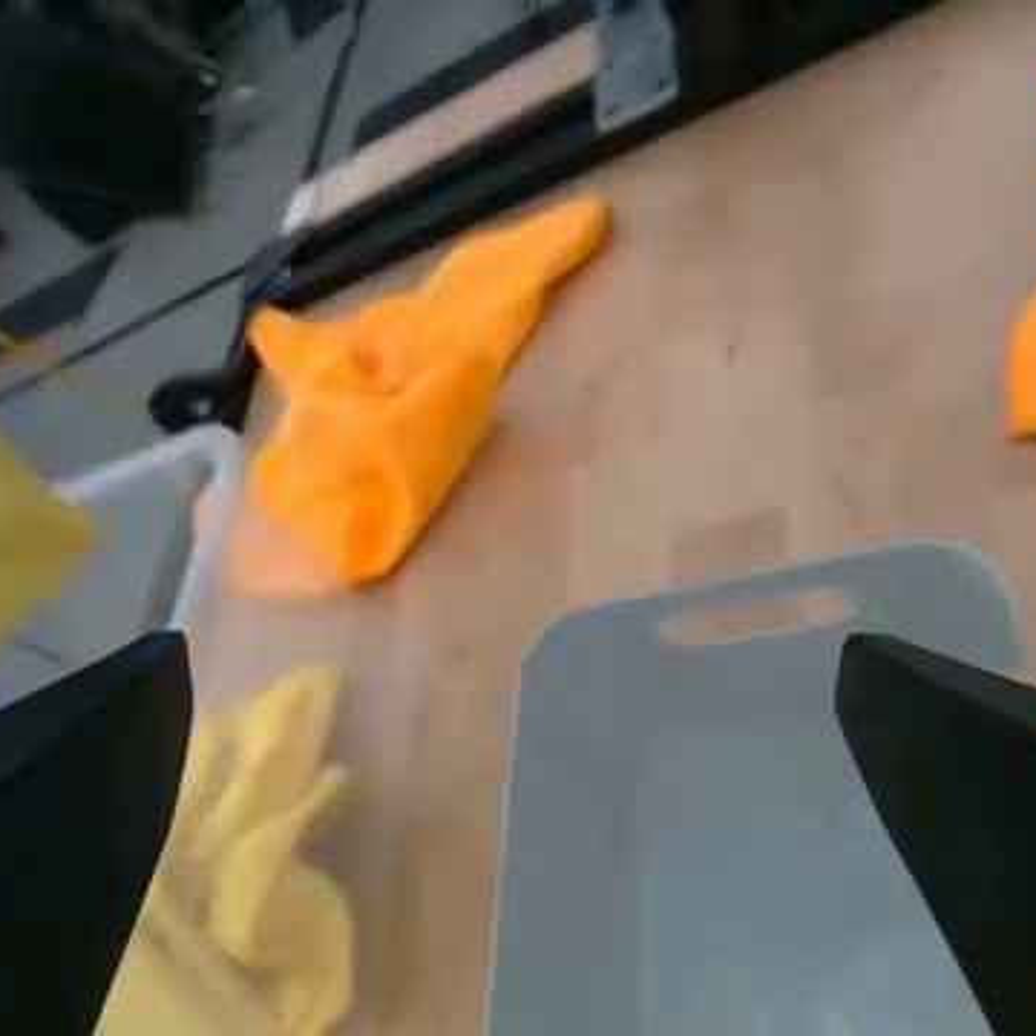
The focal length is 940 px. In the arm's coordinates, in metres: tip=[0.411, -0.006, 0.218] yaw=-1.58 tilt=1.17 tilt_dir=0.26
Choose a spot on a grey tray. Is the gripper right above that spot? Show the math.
Grey tray: pixel (712, 910)
Spot straight below the gripper: below the image
Offset right in the image ≈ -0.049 m
Offset up in the image ≈ 0.055 m
Image right, in the arm's axes = (cos(yaw), sin(yaw)) = (cos(-1.58), sin(-1.58)) = (-0.009, -1.000)
Image up, in the arm's axes = (-sin(yaw), cos(yaw)) = (1.000, -0.009)
Move = offset right × image right + offset up × image up = -0.049 × (-0.009, -1.000) + 0.055 × (1.000, -0.009) = (0.055, 0.049) m
New position = tip + move = (0.411, -0.006) + (0.055, 0.049) = (0.466, 0.043) m
Distance to move = √(0.055² + 0.049²) = 0.074 m
Lined up (within 0.02 m)? 0.074 ≥ 0.02, so no
